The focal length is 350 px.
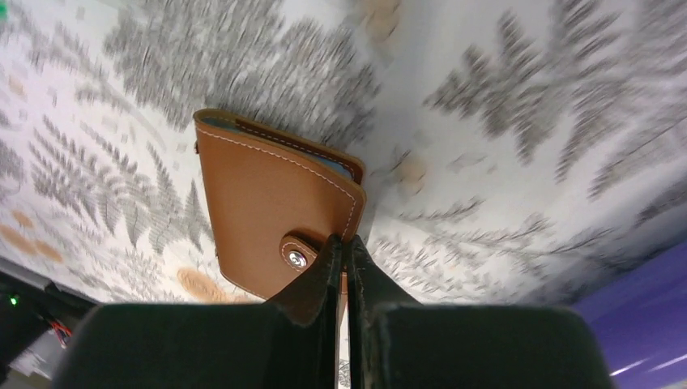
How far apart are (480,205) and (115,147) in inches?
7.33

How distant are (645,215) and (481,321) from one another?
120mm

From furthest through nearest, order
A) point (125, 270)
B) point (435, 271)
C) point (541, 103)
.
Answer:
1. point (125, 270)
2. point (435, 271)
3. point (541, 103)

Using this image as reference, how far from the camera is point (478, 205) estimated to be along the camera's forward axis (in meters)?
0.134

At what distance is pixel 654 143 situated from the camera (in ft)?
0.332

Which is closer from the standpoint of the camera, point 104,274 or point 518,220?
point 518,220

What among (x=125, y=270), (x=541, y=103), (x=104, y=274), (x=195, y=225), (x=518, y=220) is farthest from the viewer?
(x=104, y=274)

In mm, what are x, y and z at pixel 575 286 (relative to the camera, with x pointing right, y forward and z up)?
(93, 142, -36)

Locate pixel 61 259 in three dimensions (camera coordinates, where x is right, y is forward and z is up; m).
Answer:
(-0.260, 0.316, -0.056)

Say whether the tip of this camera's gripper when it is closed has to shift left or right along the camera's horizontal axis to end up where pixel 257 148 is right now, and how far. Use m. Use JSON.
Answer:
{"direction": "left", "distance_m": 0.034}

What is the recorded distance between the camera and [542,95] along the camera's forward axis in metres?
0.103

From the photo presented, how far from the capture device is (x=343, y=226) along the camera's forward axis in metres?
0.138

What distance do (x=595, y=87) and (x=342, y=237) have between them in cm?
9.6

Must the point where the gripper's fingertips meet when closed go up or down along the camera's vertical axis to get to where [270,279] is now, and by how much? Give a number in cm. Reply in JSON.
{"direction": "down", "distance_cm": 2.5}

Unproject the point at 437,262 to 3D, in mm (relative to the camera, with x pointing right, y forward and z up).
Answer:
(41, 159, -29)

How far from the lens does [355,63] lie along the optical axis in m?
0.117

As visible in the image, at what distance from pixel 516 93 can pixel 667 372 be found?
9.8 cm

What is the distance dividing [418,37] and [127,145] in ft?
0.522

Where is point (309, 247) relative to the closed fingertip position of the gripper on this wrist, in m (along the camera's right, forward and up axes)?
(-0.015, 0.004, -0.003)

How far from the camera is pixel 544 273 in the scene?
0.143 meters

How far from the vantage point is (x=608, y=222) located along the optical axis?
0.120m

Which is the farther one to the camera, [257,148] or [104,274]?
[104,274]

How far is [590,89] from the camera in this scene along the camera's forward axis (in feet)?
0.322

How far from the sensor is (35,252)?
1.071 ft

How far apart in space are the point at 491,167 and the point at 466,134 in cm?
1.6

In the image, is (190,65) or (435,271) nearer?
(190,65)

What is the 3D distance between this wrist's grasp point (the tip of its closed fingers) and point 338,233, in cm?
0.9
